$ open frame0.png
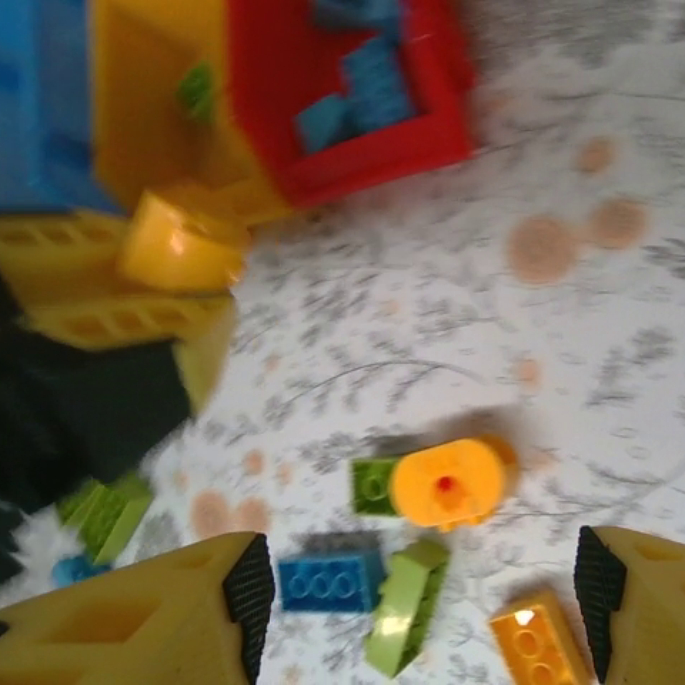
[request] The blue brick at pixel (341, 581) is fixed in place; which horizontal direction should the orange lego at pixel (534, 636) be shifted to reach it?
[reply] Left
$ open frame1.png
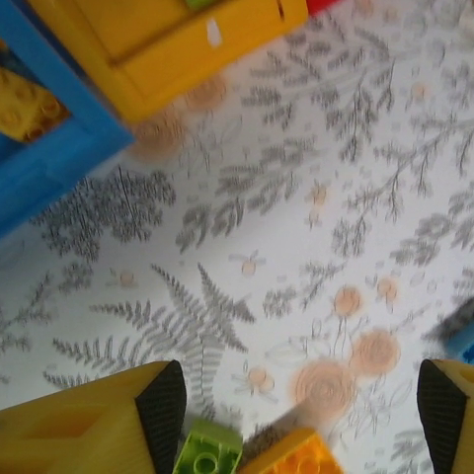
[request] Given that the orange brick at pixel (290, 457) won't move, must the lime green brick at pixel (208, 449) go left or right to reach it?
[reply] Right
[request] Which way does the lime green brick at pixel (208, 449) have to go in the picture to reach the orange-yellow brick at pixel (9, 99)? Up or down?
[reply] Up
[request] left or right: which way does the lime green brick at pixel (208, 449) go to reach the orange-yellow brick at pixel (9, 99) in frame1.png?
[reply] Left
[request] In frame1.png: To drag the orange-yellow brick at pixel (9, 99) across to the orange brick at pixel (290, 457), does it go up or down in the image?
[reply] Down
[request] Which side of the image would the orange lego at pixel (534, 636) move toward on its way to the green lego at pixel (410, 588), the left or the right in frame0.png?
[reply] Left
